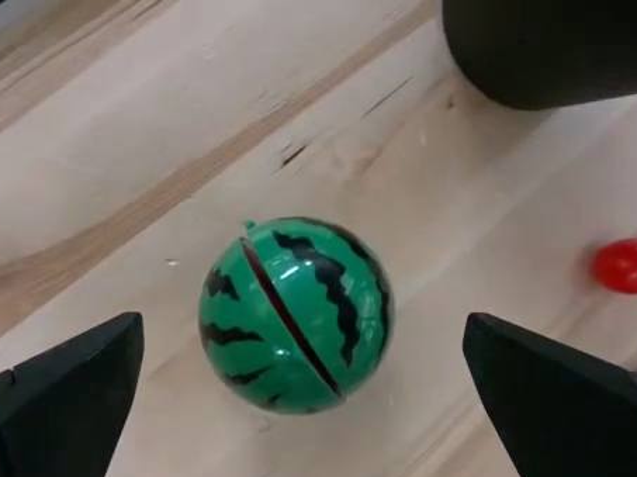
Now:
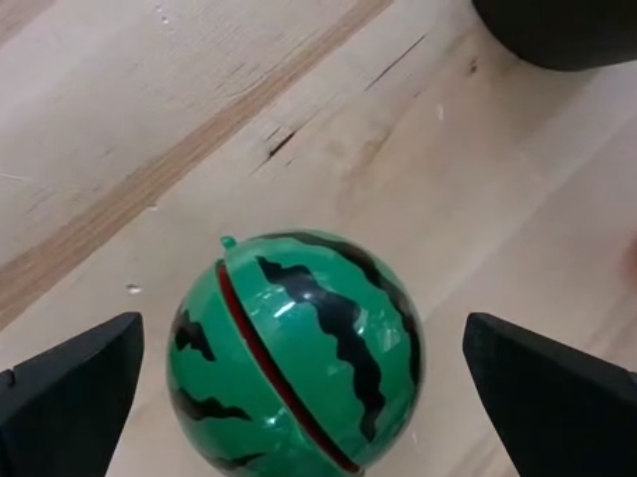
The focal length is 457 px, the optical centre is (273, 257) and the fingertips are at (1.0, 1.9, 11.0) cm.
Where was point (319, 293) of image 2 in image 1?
[316, 257]
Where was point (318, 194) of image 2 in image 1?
[321, 196]
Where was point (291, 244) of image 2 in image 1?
[298, 224]
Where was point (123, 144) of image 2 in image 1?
[170, 148]
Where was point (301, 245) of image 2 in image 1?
[306, 225]
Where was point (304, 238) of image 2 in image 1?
[308, 220]
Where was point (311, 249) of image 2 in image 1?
[313, 228]
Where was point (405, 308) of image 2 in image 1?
[378, 272]
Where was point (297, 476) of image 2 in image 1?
[294, 391]
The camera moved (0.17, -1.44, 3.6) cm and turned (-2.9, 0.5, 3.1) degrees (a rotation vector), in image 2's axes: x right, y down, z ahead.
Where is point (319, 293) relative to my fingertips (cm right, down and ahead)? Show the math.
In image 1: (316, 257)
Lens distortion: small
Corrected for the turn = (316, 257) rotated by (2.9, -0.5, -3.1) degrees = (311, 232)
Parallax in y = 232 - 293 = -61 px
Pixels from centre = 232 - 257 = -25 px
Depth = (focal length × move down - pixels from centre × move ahead) / parallax = (457 × (-1.44) - (-25) × 3.6) / (-61) = (-658.08 - (-90)) / (-61) = -568.08 / (-61) = 9.3 cm
Right of the camera = (x - centre x) × depth / focal length = (319 - 273) × 9.3 / 457 = 0.9 cm
Down from the camera = (y - centre y) × depth / focal length = (293 - 257) × 9.3 / 457 = 0.7 cm
From the fingertips = (right, down, depth) - fingertips = (0.9, 0.7, 9.3) - (1.0, 1.9, 11.0) = (-0.1, -1.2, -1.7) cm
Between the fingers? maybe
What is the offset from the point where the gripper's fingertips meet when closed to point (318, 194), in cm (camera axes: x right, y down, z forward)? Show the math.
In image 1: (321, 196)
Lens distortion: small
Corrected for the turn = (321, 196) rotated by (2.9, -0.5, -3.1) degrees = (313, 170)
Parallax in y = 170 - 194 = -24 px
Pixels from centre = 170 - 257 = -87 px
Depth = (focal length × move down - pixels from centre × move ahead) / parallax = (457 × (-1.44) - (-87) × 3.6) / (-24) = (-658.08 - (-313.2)) / (-24) = -344.88 / (-24) = 14.4 cm
Right of the camera = (x - centre x) × depth / focal length = (318 - 273) × 14.4 / 457 = 1.4 cm
Down from the camera = (y - centre y) × depth / focal length = (194 - 257) × 14.4 / 457 = -2.0 cm
From the fingertips = (right, down, depth) - fingertips = (1.4, -2.0, 14.4) - (1.0, 1.9, 11.0) = (0.4, -3.9, 3.4) cm
Between the fingers? no
